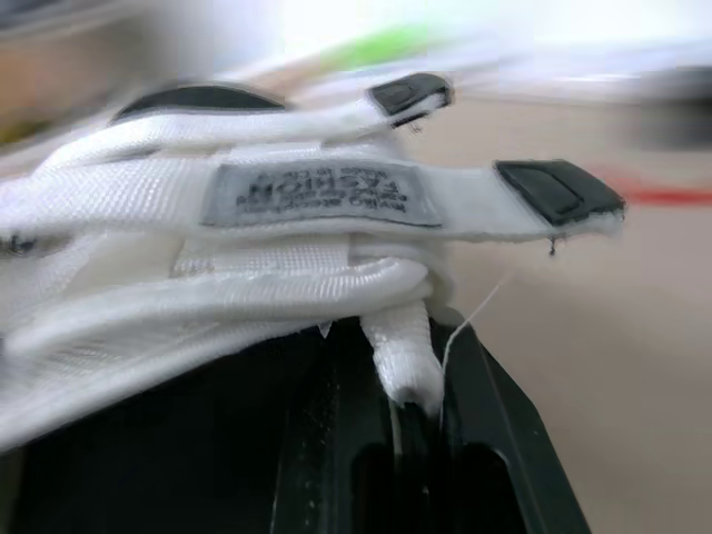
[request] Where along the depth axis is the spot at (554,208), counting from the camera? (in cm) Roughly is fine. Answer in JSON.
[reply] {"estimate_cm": 8}
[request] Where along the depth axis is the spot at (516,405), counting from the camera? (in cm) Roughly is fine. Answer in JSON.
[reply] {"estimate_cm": 6}
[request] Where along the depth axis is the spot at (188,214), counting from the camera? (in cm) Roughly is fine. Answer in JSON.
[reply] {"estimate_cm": 7}
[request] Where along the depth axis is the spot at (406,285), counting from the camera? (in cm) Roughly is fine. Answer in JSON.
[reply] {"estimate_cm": 7}
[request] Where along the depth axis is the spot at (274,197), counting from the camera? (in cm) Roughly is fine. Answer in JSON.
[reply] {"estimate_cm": 7}
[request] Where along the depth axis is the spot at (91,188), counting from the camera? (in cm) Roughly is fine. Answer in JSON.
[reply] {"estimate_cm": 7}
